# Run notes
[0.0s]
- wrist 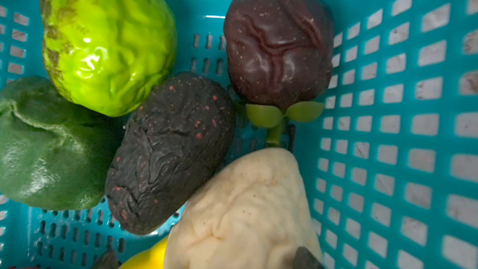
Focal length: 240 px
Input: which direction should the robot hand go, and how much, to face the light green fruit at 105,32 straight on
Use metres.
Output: Left 0.044 m; up 0.072 m
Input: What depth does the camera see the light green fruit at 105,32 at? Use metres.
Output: About 0.110 m
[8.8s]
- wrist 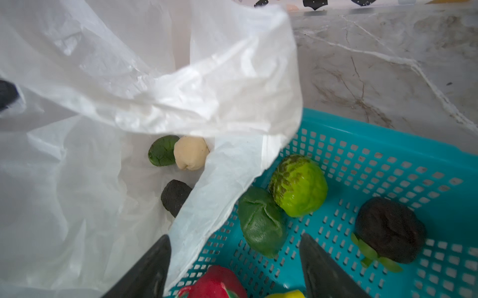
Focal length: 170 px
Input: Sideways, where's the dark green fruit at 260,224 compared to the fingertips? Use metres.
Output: Right 0.033 m
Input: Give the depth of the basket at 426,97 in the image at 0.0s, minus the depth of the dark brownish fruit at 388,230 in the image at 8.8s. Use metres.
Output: -0.091 m
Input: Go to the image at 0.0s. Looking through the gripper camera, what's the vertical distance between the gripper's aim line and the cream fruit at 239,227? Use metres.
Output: Up 0.006 m
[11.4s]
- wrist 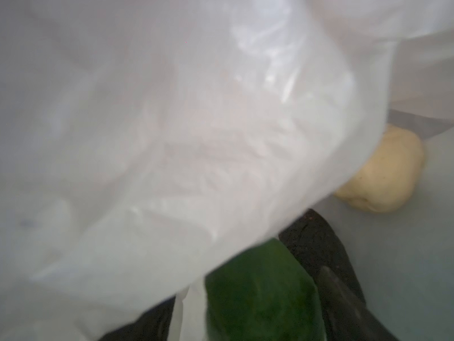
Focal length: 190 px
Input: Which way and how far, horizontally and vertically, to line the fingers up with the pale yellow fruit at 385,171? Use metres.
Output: Right 0.102 m; up 0.024 m
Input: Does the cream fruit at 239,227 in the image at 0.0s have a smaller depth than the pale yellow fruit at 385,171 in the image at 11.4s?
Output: Yes
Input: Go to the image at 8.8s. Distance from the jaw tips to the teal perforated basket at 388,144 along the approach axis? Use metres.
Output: About 0.074 m
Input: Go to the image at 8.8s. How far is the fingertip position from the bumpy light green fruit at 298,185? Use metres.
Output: About 0.128 m
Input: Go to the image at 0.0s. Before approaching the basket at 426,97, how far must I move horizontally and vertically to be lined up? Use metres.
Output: Right 0.071 m; up 0.060 m
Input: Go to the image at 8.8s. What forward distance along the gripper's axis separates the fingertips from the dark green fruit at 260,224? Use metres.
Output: About 0.081 m
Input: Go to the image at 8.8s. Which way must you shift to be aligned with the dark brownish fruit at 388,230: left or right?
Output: Right
